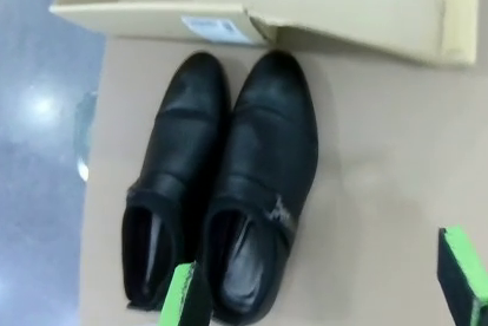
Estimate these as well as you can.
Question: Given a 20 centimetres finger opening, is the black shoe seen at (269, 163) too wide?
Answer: No.

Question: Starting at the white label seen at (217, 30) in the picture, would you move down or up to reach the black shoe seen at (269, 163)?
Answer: Down.

